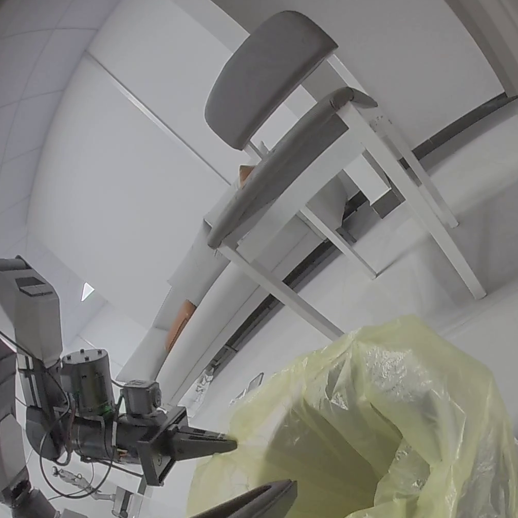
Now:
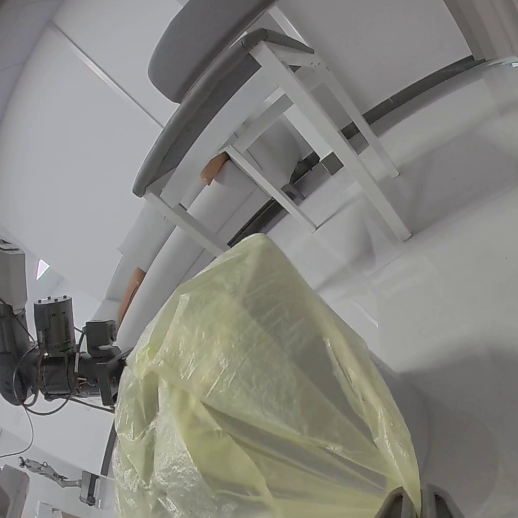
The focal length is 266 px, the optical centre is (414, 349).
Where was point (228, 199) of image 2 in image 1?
[283, 241]
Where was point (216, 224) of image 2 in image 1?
[272, 263]
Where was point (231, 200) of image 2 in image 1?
[286, 241]
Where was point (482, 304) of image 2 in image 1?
out of view
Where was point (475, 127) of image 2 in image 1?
out of view
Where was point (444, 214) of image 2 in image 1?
[516, 272]
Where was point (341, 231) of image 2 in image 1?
[406, 281]
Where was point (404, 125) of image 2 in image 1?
[450, 168]
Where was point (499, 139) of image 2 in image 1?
out of view
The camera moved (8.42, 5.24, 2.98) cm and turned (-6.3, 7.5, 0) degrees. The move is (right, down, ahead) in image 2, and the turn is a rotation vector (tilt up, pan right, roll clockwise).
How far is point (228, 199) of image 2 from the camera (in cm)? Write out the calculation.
Same point in image 1: (283, 241)
Lens distortion: too large to triangulate
Depth ≈ 104.0 cm
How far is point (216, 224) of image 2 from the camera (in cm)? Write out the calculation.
Same point in image 1: (272, 263)
Lens distortion: too large to triangulate
Depth ≈ 111.2 cm
